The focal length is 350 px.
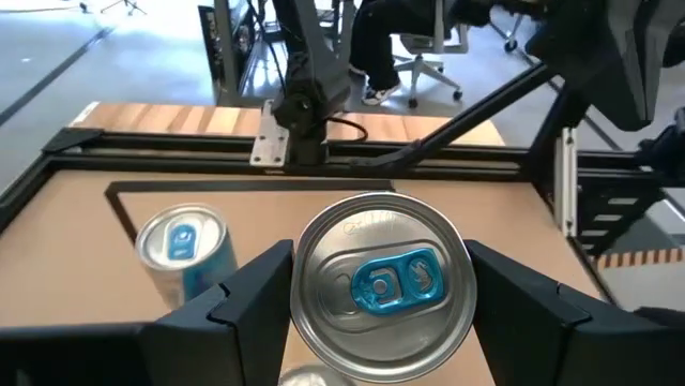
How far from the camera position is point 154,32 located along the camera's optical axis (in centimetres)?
287.3

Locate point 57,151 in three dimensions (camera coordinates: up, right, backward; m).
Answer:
(0.064, -0.419, -0.496)

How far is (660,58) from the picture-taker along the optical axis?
215 mm

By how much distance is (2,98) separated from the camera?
203.4cm

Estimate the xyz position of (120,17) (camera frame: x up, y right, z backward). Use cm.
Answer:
(159.8, -202.4, -307.1)

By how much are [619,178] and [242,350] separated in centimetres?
67.2

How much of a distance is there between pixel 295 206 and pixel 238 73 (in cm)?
160.6

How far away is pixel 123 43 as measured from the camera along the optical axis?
2692 millimetres

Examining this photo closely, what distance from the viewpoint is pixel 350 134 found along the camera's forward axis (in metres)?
0.588

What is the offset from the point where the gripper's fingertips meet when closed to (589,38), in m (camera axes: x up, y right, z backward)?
(0.119, 0.145, -0.108)

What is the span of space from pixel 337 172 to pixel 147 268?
13.60 inches

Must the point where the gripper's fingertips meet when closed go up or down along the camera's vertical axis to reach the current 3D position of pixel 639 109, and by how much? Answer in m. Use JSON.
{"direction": "up", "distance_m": 0.070}

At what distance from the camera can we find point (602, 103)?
220 millimetres

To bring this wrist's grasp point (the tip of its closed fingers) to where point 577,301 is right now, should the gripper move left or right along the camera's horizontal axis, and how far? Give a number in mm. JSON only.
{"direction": "right", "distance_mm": 35}

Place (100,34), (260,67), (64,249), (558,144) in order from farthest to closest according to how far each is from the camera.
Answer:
(100,34) > (260,67) > (558,144) > (64,249)

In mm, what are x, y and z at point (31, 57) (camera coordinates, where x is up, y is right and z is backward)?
(977, -2217, -2419)

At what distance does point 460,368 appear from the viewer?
344 mm

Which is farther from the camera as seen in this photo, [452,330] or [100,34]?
[100,34]

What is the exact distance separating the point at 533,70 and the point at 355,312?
0.447 metres

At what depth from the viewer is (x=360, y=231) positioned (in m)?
0.098

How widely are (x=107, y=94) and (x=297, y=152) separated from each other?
2.229m

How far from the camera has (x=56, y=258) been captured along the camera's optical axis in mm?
391

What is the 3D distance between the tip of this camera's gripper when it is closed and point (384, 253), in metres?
0.015

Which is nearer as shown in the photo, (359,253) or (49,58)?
(359,253)

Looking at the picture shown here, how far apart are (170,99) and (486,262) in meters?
2.419

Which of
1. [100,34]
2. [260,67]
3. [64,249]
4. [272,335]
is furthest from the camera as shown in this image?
[100,34]
